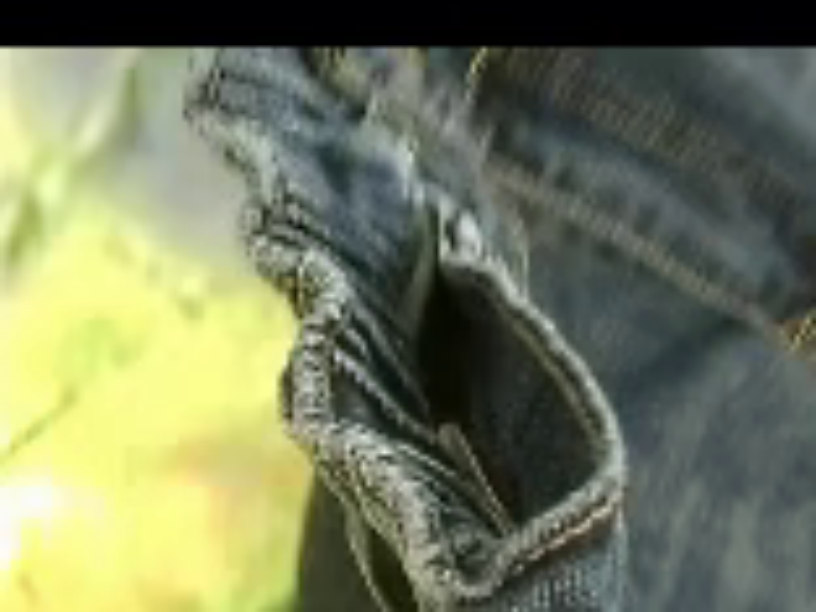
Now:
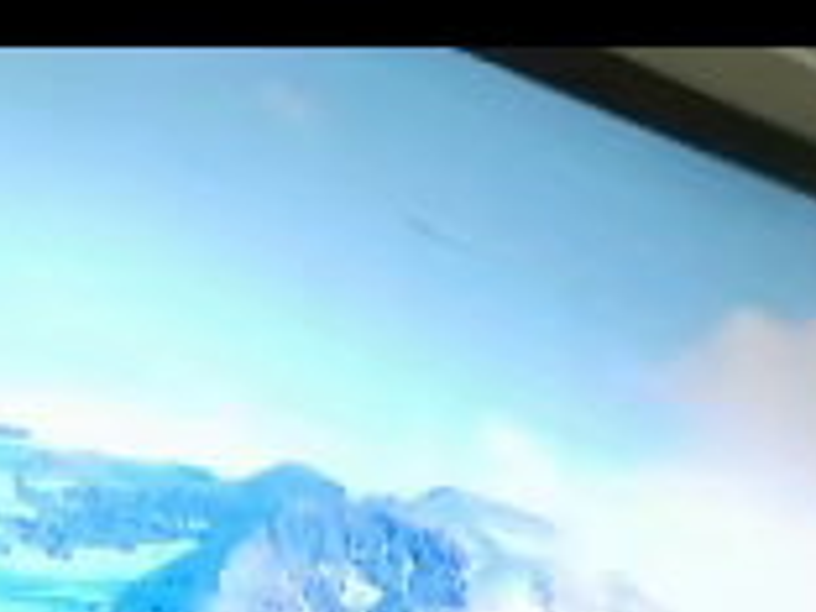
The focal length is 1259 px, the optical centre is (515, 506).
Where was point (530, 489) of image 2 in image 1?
out of view
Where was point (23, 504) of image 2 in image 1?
out of view
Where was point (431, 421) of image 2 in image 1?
out of view
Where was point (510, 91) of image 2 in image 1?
out of view
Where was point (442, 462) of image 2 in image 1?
out of view
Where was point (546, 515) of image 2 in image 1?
out of view
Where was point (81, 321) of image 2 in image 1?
out of view
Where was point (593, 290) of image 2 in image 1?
out of view
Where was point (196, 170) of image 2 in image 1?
out of view
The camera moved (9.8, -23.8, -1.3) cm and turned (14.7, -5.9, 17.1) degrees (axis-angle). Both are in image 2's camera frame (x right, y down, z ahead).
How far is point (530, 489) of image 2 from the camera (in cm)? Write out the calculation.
In image 1: out of view, so can't triangulate
Depth by eye ≈ 49.9 cm
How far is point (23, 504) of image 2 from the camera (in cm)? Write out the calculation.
In image 1: out of view, so can't triangulate
Depth by eye ≈ 42.0 cm
